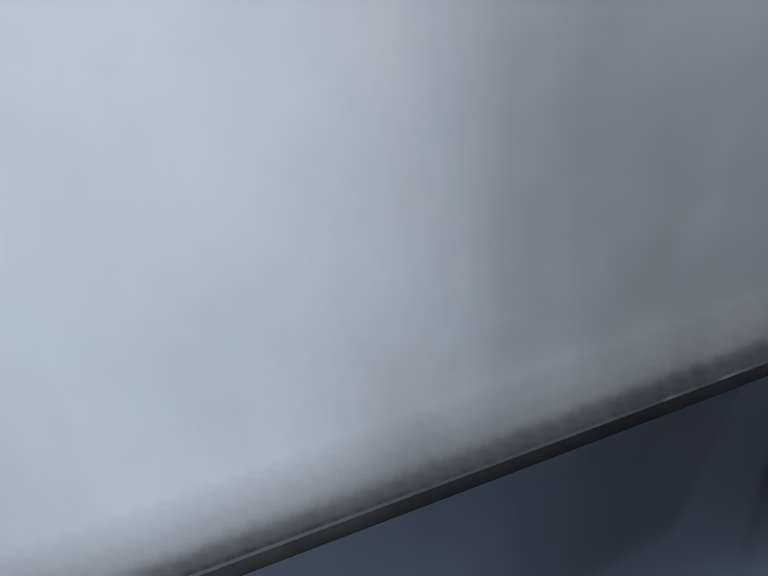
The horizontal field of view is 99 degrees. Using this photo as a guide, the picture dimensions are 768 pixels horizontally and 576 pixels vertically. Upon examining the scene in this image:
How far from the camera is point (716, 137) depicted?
17.6 centimetres

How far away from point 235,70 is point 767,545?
0.283m

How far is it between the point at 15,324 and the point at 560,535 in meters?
0.255

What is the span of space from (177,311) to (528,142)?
7.06 inches

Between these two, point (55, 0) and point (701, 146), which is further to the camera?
point (701, 146)

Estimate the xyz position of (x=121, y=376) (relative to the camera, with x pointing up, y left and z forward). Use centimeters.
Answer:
(-4.1, 12.1, 15.2)

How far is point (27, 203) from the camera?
122mm

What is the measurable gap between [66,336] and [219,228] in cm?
8.1

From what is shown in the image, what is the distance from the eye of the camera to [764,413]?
0.185 metres

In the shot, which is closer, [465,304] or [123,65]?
[123,65]

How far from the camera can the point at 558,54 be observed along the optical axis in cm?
14.5

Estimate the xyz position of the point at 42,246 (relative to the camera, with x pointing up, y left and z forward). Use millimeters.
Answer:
(16, 133, 128)

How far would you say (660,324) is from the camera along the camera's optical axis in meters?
0.215

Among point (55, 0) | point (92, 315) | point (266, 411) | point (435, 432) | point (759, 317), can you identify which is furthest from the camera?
point (759, 317)

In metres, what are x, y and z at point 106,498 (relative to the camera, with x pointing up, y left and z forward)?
(-0.110, 0.145, 0.171)

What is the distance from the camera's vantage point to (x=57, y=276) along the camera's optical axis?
133mm

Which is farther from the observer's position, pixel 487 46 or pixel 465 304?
pixel 465 304

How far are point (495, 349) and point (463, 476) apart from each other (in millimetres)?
78

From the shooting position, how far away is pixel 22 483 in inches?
6.25

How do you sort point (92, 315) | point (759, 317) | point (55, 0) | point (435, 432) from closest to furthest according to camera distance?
1. point (55, 0)
2. point (92, 315)
3. point (435, 432)
4. point (759, 317)

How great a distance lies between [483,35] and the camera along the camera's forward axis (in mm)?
136

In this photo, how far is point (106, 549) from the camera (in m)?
0.182

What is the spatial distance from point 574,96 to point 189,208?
17.8cm
